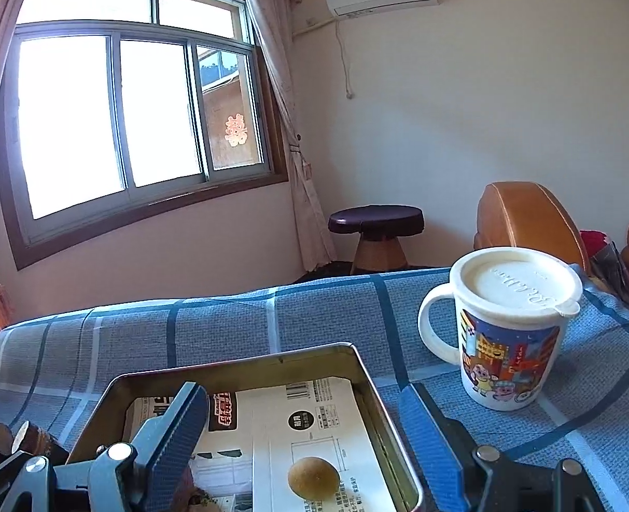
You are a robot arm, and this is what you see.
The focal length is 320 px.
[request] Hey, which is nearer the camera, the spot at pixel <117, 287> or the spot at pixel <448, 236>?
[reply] The spot at pixel <117, 287> is closer.
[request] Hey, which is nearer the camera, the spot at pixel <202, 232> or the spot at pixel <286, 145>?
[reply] The spot at pixel <202, 232> is closer.
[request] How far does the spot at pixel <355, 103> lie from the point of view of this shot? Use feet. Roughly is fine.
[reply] The camera is 7 ft from the spot at pixel <355, 103>.
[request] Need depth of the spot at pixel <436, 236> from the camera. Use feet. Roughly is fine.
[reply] The camera is 7 ft from the spot at pixel <436, 236>.
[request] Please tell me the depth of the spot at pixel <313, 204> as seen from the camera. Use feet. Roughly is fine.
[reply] About 8 ft from the camera.
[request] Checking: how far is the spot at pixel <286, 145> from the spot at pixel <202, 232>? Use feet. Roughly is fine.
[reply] Roughly 3 ft in a straight line.
